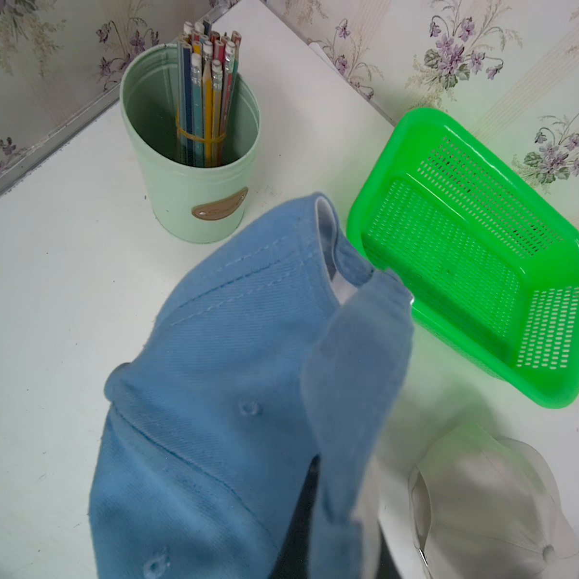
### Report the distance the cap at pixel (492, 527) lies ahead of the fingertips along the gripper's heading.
131 millimeters

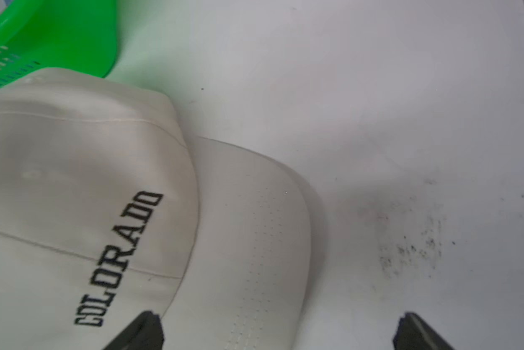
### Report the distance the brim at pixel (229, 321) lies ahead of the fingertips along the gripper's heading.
59 millimeters

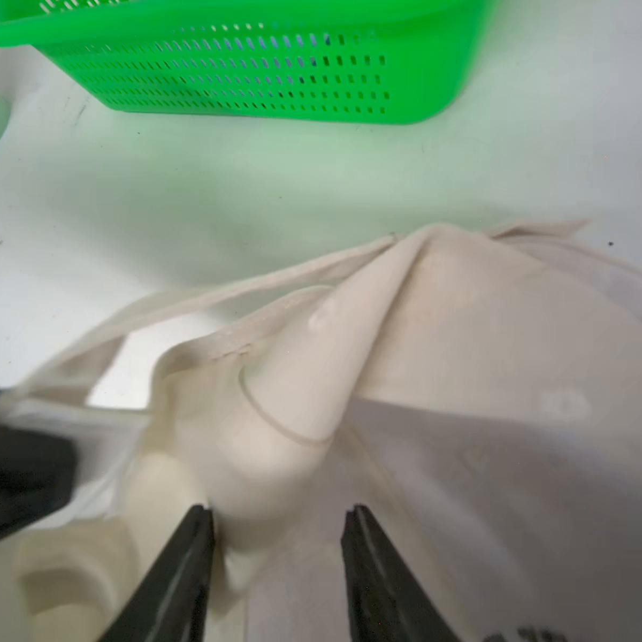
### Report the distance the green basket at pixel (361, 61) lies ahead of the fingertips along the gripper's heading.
152 millimeters

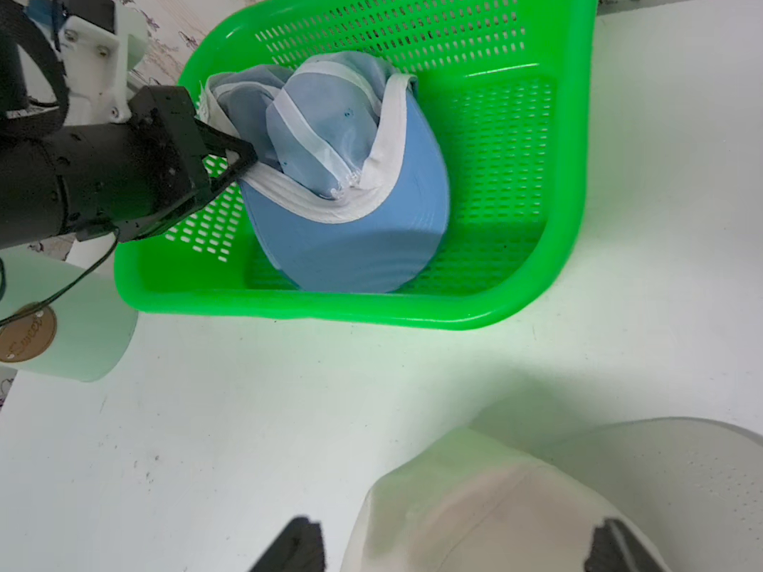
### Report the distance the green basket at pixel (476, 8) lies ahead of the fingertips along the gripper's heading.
350 millimeters

